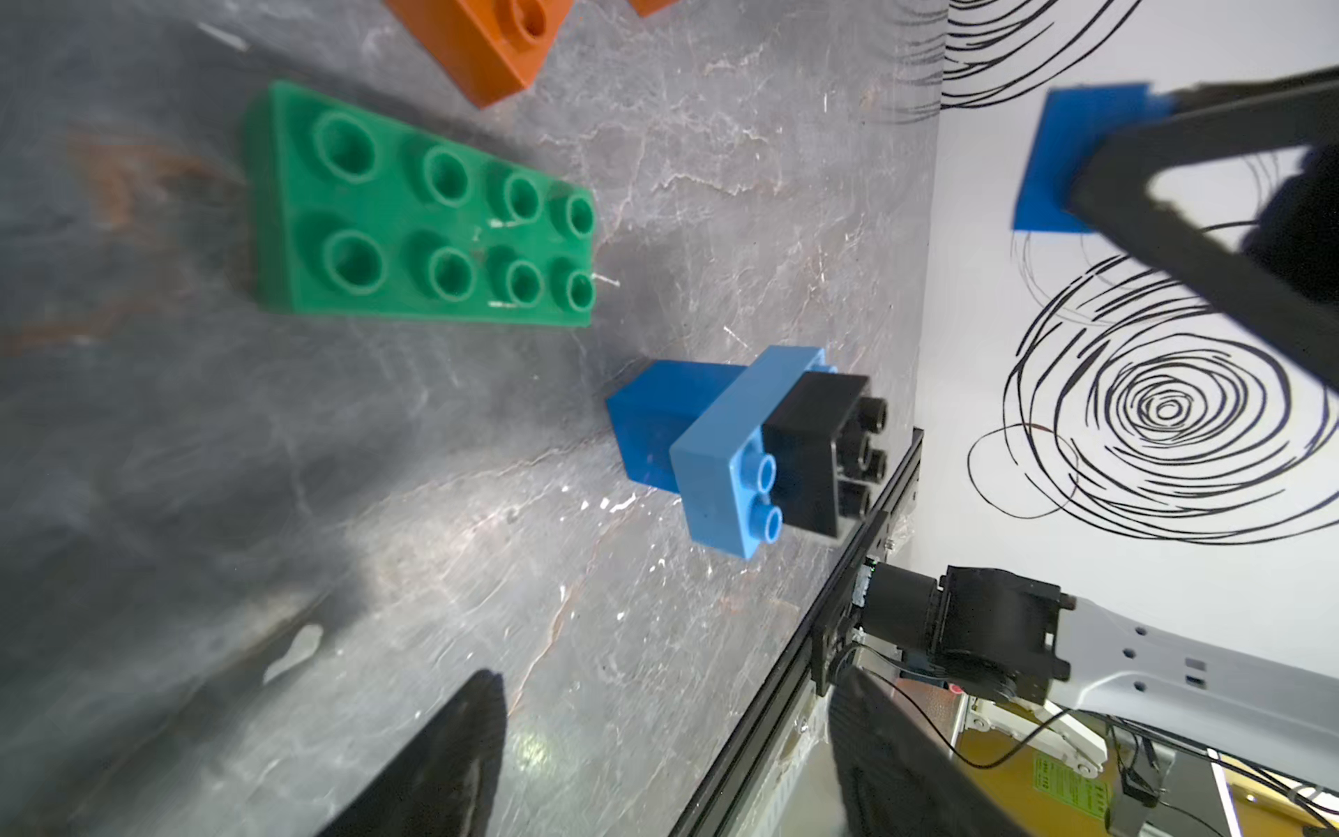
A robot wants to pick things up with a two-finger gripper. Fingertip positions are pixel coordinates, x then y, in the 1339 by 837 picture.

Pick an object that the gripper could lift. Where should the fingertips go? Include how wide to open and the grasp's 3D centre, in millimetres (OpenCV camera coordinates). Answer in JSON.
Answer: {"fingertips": [[431, 99], [448, 375]], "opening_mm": 54, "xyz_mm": [-49, -37, 102]}

